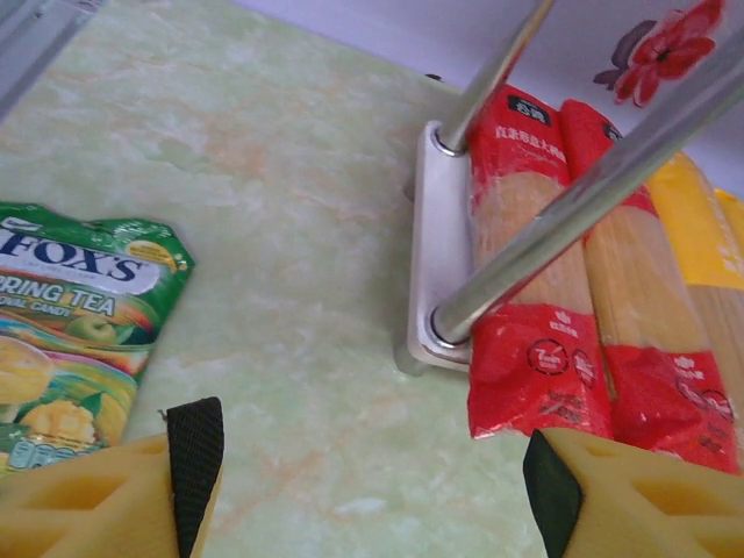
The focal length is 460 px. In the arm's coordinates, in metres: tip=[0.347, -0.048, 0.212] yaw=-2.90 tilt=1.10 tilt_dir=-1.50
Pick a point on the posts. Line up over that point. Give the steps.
Posts: at (605, 187)
Going straight down, the gripper lands at: (265, 509)
Gap right in the picture ~ 0.079 m
Gap up in the picture ~ 0.085 m
Picture right, in the arm's axes = (cos(yaw), sin(yaw)) = (cos(-2.90), sin(-2.90)) = (-0.971, -0.239)
Picture up, in the arm's axes = (-sin(yaw), cos(yaw)) = (0.239, -0.971)
Move = gap right * picture right + gap up * picture up = 0.079 * (-0.971, -0.239) + 0.085 * (0.239, -0.971) = (-0.056, -0.101) m
New position = tip + move = (0.347, -0.048) + (-0.056, -0.101) = (0.291, -0.149) m
Distance to move = sqrt((-0.056)**2 + (-0.101)**2) = 0.115 m
Lined up before the move (within 0.02 m)? 0.115 >= 0.02, so no
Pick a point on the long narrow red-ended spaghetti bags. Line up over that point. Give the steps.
Long narrow red-ended spaghetti bags: at (529, 302)
Going straight down, the gripper lands at: (265, 509)
Gap right in the picture ~ 0.118 m
Gap up in the picture ~ 0.100 m
Picture right, in the arm's axes = (cos(yaw), sin(yaw)) = (cos(-2.90), sin(-2.90)) = (-0.971, -0.239)
Picture up, in the arm's axes = (-sin(yaw), cos(yaw)) = (0.239, -0.971)
Move = gap right * picture right + gap up * picture up = 0.118 * (-0.971, -0.239) + 0.100 * (0.239, -0.971) = (-0.091, -0.125) m
New position = tip + move = (0.347, -0.048) + (-0.091, -0.125) = (0.256, -0.173) m
Distance to move = sqrt((-0.091)**2 + (-0.125)**2) = 0.155 m
Lined up before the move (within 0.02 m)? 0.155 >= 0.02, so no
